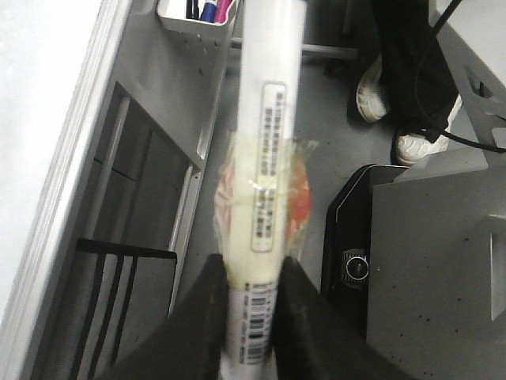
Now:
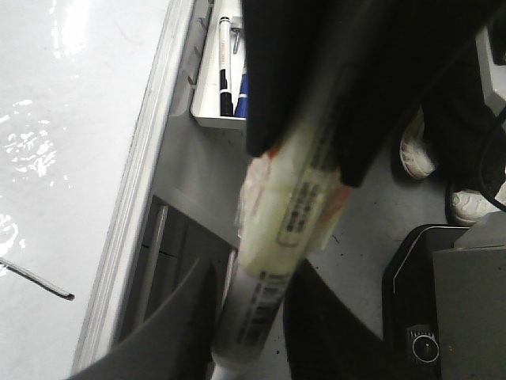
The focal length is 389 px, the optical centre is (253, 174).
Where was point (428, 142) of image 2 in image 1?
[383, 87]
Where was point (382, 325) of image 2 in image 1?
[322, 250]
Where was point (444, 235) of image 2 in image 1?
[386, 172]
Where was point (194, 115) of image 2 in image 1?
[160, 14]
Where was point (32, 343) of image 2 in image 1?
[1, 179]
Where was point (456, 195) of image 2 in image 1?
[402, 138]
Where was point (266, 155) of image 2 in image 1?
moved
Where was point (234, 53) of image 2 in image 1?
out of view
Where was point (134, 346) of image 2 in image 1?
on the gripper
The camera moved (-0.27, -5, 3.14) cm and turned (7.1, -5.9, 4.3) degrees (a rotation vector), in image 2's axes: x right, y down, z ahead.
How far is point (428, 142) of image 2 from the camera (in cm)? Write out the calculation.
Match in image 1: (383, 87)
Lens distortion: small
With the camera's turn undone = (383, 87) rotated by (-7.1, 5.9, -4.3) degrees = (421, 123)
Parallax in y = 123 − 142 = -19 px
Pixels from centre = 123 − 174 = -51 px
Depth = (focal length × move down − pixels from centre × move ahead) / parallax = (389 × (-5) − (-51) × 3.14) / (-19) = (-1945 − (-160.14)) / (-19) = -1784.86 / (-19) = 93.9 cm
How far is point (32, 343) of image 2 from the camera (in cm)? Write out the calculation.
Match in image 1: (1, 179)
Lens distortion: small
With the camera's turn undone = (1, 179) rotated by (-7.1, 5.9, -4.3) degrees = (55, 242)
Parallax in y = 242 − 343 = -101 px
Pixels from centre = 242 − 174 = 68 px
Depth = (focal length × move down − pixels from centre × move ahead) / parallax = (389 × (-5) − 68 × 3.14) / (-101) = (-1945 − 213.52) / (-101) = -2158.52 / (-101) = 21.4 cm
